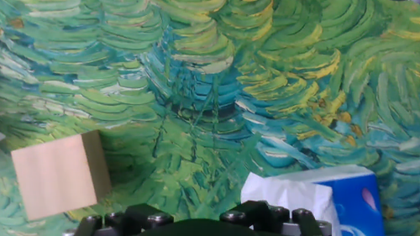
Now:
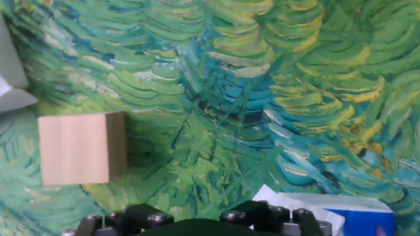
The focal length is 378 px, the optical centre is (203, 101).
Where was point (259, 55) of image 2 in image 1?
[220, 49]
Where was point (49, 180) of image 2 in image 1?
[34, 213]
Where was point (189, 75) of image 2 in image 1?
[156, 81]
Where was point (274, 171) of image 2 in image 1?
[256, 159]
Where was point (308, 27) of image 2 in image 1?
[261, 15]
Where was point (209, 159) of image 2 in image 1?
[192, 160]
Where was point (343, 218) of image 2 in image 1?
[330, 189]
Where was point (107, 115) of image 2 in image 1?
[83, 135]
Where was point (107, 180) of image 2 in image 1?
[94, 202]
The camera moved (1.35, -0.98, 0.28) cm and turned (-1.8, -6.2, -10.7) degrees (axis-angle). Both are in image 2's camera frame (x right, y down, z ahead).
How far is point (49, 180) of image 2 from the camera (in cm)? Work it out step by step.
Same point in image 1: (34, 213)
Lens distortion: small
With the camera's turn undone = (34, 213) rotated by (1.8, 6.2, 10.7) degrees = (66, 168)
Disparity in x = 66 - 49 = 17 px
Pixels from centre = 66 - 203 = -137 px
Depth = (focal length * move right - pixels from centre * move ahead) / disparity = (378 * 1.35 - (-137) * 0.28) / 17 = (510.3 - (-38.36)) / 17 = 548.66 / 17 = 32.3 cm
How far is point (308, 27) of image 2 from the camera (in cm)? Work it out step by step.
Same point in image 1: (261, 15)
Lens distortion: small
With the camera's turn undone = (261, 15) rotated by (1.8, 6.2, 10.7) degrees = (321, 17)
Disparity in x = 321 - 308 = 13 px
Pixels from centre = 321 - 203 = 118 px
Depth = (focal length * move right - pixels from centre * move ahead) / disparity = (378 * 1.35 - 118 * 0.28) / 13 = (510.3 - 33.04) / 13 = 477.26 / 13 = 36.7 cm
